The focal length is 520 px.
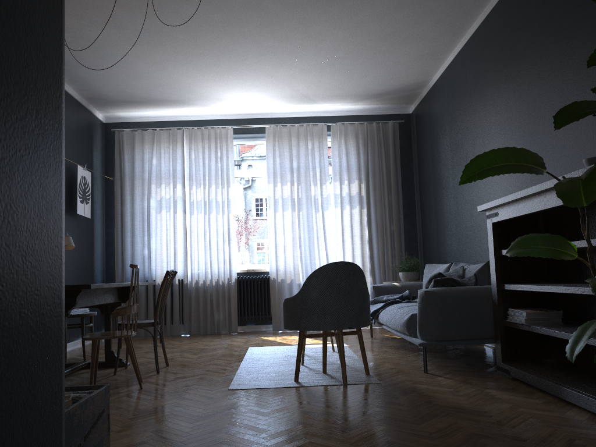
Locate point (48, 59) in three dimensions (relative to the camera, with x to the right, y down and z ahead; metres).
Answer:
(-0.70, -0.48, 1.44)

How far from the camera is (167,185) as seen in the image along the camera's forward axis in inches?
273

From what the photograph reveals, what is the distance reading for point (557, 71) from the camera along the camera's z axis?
3.43m

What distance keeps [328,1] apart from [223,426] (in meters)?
3.44

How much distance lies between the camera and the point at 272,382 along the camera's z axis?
3549mm

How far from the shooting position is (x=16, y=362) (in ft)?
3.97

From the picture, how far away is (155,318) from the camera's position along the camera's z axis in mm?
4145

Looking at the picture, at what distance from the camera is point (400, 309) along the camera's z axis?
459 centimetres

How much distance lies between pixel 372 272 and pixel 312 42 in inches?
123

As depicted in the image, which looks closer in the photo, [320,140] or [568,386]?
[568,386]

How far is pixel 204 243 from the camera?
6871mm

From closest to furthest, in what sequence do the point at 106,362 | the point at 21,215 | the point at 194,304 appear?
the point at 21,215, the point at 106,362, the point at 194,304

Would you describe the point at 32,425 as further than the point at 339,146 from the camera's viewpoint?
No

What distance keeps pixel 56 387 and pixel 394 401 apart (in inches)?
78.1

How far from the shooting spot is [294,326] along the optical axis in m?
3.52

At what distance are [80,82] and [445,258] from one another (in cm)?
463

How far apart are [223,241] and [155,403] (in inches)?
153

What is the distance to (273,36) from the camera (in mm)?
4915

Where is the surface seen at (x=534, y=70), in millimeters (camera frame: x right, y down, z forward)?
(1716, -1171, 3752)

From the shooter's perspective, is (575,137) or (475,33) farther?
(475,33)

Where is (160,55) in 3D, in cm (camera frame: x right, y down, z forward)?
(-138, -178, 521)

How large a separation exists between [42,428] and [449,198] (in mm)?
5100

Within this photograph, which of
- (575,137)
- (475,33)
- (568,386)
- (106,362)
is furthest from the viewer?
(475,33)
